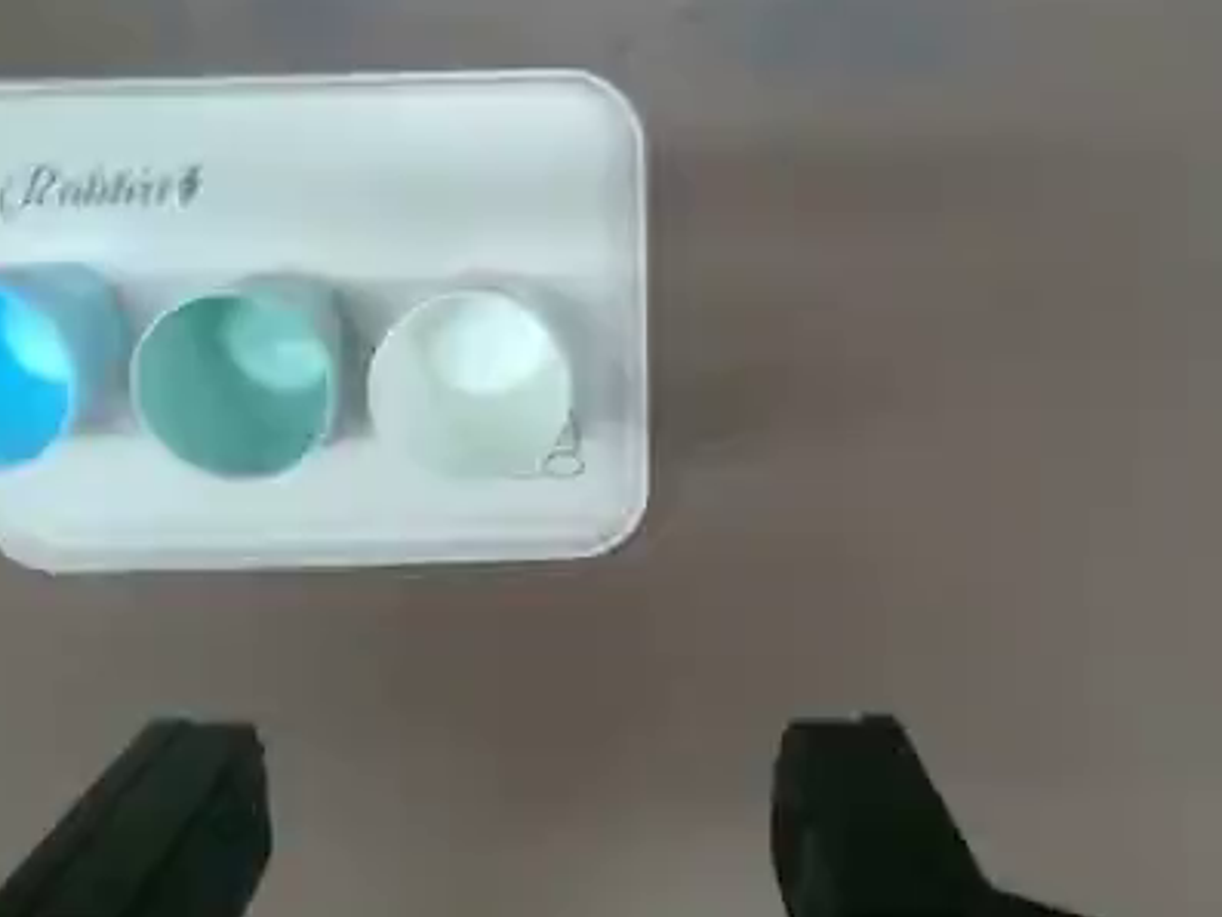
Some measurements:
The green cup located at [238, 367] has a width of 3.3 in.
